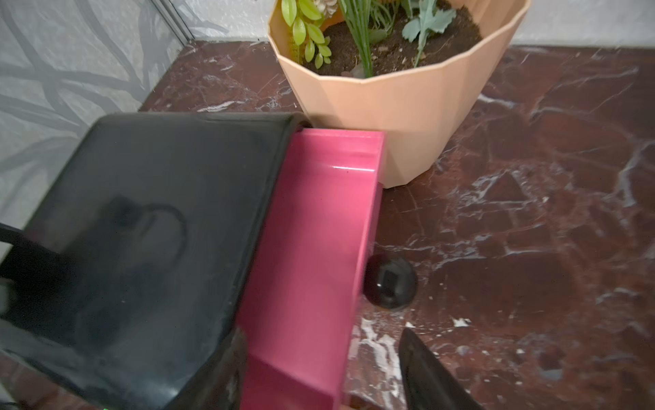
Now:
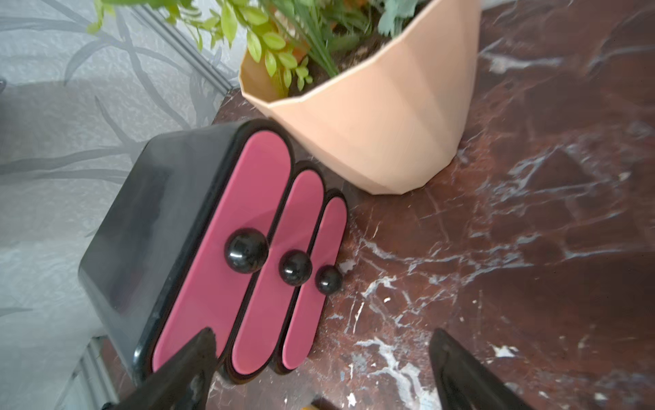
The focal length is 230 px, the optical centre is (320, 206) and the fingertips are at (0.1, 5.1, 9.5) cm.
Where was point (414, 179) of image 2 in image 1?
[406, 177]
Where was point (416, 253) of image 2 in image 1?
[396, 241]
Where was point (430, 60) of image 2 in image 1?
[468, 81]
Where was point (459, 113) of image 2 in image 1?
[454, 129]
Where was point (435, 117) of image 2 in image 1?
[448, 130]
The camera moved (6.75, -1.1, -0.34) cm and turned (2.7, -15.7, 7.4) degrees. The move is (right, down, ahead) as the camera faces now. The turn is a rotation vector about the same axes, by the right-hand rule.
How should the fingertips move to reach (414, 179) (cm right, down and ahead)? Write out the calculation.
In image 1: (406, 177)
Lens distortion: small
Corrected for the turn = (406, 177) rotated by (-2.7, 15.7, -7.4) degrees = (482, 167)
Disparity in x = 482 − 414 = 68 px
Pixels from centre = 482 − 320 = 162 px
Depth = (focal length × move right − pixels from centre × move ahead) ÷ disparity = (230 × 6.75 − 162 × (-0.34)) ÷ 68 = (1552.5 − (-55.08)) ÷ 68 = 1607.58 ÷ 68 = 23.6 cm
Right of the camera = (x − centre x) × depth ÷ focal length = (414 − 320) × 23.6 ÷ 230 = 9.6 cm
Down from the camera = (y − centre y) × depth ÷ focal length = (179 − 206) × 23.6 ÷ 230 = -2.8 cm
Offset = (right, down, depth) − fingertips = (9.6, -2.8, 23.6) − (0.1, 5.1, 9.5) = (9.5, -7.9, 14.1) cm
If I closed now, would that point be between the fingertips? no
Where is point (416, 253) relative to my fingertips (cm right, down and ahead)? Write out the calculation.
In image 1: (396, 241)
Lens distortion: small
Corrected for the turn = (396, 241) rotated by (-2.7, 15.7, -7.4) degrees = (482, 242)
Disparity in x = 482 − 416 = 66 px
Pixels from centre = 482 − 320 = 162 px
Depth = (focal length × move right − pixels from centre × move ahead) ÷ disparity = (230 × 6.75 − 162 × (-0.34)) ÷ 66 = (1552.5 − (-55.08)) ÷ 66 = 1607.58 ÷ 66 = 24.4 cm
Right of the camera ≈ 10.2 cm
Down from the camera ≈ 4.6 cm
Offset = (right, down, depth) − fingertips = (10.2, 4.6, 24.4) − (0.1, 5.1, 9.5) = (10.1, -0.5, 14.9) cm
If I closed now, would that point be between the fingertips? no
